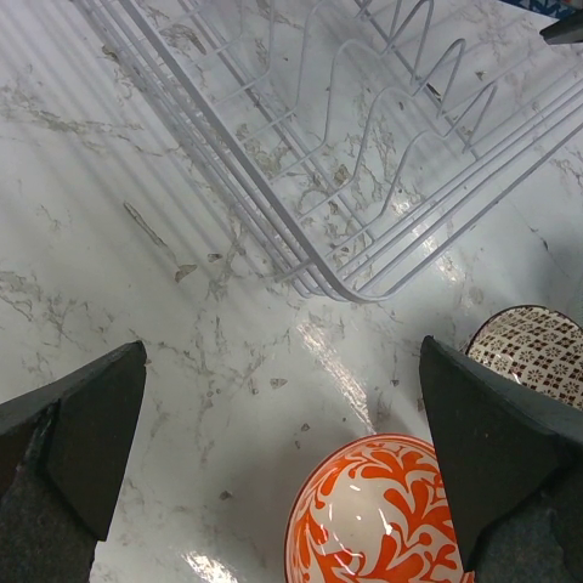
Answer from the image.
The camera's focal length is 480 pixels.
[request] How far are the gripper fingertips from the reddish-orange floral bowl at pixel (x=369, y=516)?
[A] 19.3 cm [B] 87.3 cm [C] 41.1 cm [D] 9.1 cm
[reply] [A] 19.3 cm
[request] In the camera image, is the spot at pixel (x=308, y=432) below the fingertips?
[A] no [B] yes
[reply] [B] yes
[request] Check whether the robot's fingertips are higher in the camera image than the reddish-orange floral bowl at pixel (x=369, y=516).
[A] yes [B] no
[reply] [A] yes
